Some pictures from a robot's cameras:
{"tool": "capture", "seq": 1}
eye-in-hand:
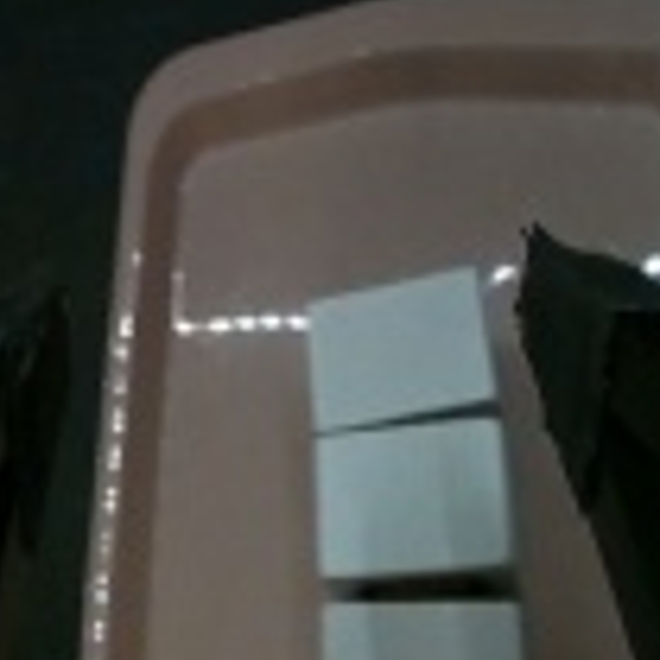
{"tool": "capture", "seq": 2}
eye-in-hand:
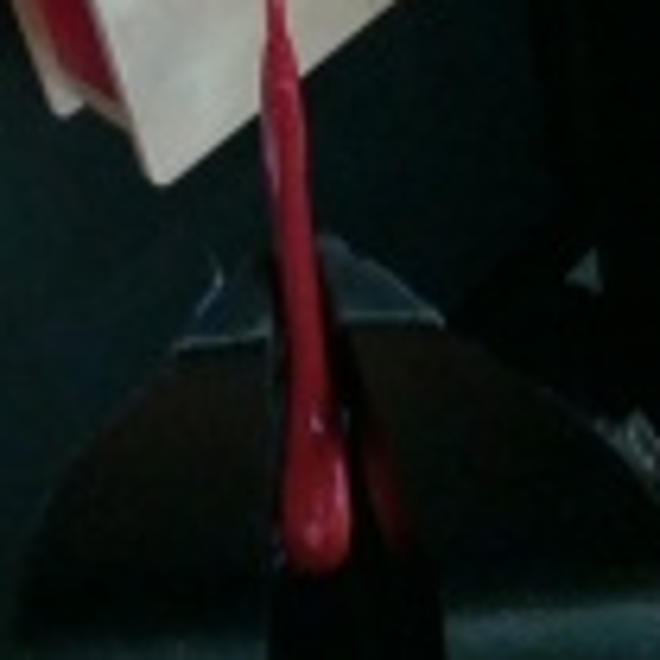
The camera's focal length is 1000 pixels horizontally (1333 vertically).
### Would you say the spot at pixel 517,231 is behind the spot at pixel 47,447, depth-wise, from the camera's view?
Yes.

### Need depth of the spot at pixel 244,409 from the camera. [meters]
0.098

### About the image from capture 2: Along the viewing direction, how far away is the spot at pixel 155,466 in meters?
0.089

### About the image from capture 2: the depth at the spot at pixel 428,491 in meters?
0.086

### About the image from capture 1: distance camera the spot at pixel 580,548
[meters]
0.227

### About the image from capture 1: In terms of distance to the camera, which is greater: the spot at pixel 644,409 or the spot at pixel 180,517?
spot at pixel 180,517

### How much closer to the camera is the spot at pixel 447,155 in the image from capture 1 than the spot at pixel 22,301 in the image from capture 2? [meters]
0.218

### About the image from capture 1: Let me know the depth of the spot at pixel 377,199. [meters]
0.254

